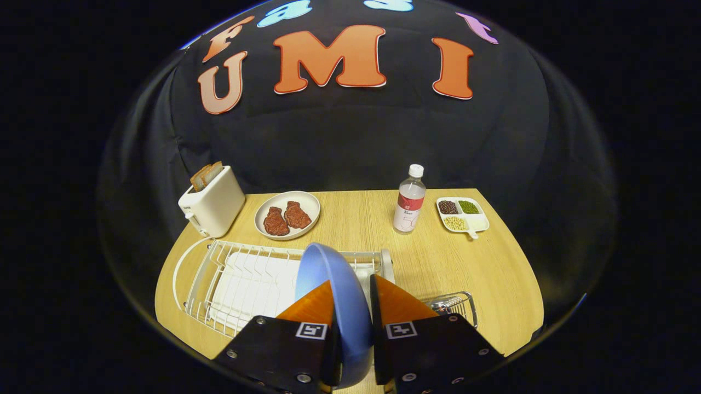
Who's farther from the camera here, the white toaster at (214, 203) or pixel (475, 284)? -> The white toaster at (214, 203) is more distant.
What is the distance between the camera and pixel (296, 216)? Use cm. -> Its depth is about 45.9 centimeters.
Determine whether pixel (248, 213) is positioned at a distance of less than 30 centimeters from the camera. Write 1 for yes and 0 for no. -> 0
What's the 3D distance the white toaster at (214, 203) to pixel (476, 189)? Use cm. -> About 87.9 centimeters.
